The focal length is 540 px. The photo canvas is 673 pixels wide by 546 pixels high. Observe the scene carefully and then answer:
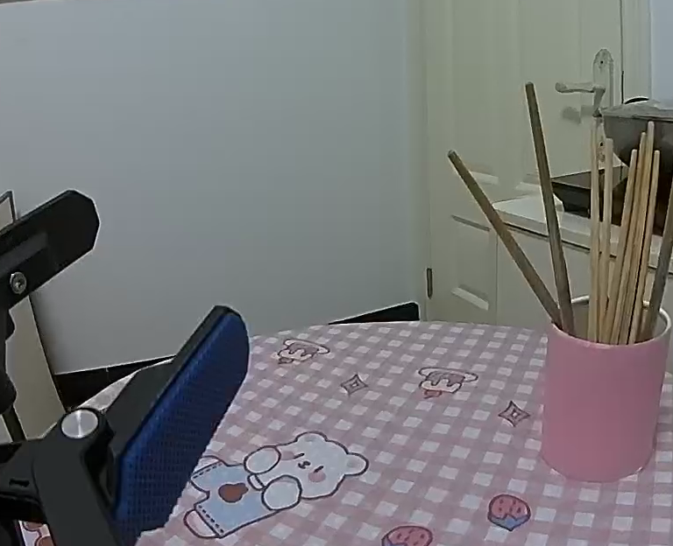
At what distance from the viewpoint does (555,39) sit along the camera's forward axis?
1.15 meters

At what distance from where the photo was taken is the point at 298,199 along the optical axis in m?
1.79

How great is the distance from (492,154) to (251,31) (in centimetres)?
84.2

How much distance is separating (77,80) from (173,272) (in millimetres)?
663

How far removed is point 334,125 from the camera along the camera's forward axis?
5.752 feet

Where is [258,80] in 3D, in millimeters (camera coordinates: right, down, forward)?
(-262, -589, 1622)

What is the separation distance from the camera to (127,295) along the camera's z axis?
5.484ft

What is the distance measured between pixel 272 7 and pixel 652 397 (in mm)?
1613

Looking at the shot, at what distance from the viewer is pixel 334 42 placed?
166.4 centimetres

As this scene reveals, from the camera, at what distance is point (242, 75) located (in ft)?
5.26

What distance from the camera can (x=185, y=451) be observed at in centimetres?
9.5

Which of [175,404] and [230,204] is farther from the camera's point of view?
[230,204]

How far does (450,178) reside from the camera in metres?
1.70

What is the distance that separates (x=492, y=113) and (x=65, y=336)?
1.52 meters

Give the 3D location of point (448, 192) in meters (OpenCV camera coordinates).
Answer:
(0.364, -0.261, 1.732)

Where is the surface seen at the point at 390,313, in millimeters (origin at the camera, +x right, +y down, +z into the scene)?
(198, 153, 2037)

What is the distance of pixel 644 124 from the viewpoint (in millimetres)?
591

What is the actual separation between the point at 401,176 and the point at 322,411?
5.053 feet

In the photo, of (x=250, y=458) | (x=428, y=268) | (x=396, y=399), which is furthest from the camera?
(x=428, y=268)

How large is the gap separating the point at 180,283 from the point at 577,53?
4.440ft

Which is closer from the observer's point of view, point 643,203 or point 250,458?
point 643,203

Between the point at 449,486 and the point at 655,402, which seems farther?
the point at 449,486

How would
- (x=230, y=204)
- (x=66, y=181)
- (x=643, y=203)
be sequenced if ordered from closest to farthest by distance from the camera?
(x=643, y=203)
(x=66, y=181)
(x=230, y=204)
